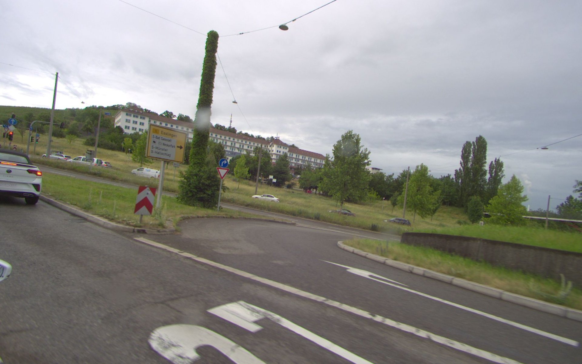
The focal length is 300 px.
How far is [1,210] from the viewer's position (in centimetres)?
761

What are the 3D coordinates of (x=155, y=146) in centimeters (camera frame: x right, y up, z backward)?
(-635, 193, -1391)

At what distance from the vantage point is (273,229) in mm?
16368

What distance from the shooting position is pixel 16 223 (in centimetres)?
651

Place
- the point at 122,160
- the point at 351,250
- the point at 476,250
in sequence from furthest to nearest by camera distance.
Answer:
the point at 122,160, the point at 351,250, the point at 476,250

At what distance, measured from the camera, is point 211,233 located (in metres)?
9.87

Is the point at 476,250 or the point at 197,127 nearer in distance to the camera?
the point at 476,250

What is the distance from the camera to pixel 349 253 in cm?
1081

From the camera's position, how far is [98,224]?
25.4 ft

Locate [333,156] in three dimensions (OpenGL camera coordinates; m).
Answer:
(5.15, 3.97, -37.16)

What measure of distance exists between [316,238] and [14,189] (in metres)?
11.7

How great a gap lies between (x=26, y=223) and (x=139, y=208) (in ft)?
7.59

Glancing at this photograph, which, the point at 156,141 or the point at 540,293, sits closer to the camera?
the point at 540,293

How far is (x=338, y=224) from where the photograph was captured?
32.6 m

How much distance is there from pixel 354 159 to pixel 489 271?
92.3ft

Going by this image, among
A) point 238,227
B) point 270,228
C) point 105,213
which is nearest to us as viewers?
point 105,213

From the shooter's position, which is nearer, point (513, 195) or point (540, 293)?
point (540, 293)

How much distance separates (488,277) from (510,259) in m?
1.45

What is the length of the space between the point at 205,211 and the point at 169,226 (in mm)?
8381

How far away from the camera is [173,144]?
14671 millimetres

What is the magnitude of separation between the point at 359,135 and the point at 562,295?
104 feet

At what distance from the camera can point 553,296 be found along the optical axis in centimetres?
618

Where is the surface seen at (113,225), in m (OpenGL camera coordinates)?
(-4.46, -0.84, -7.48)
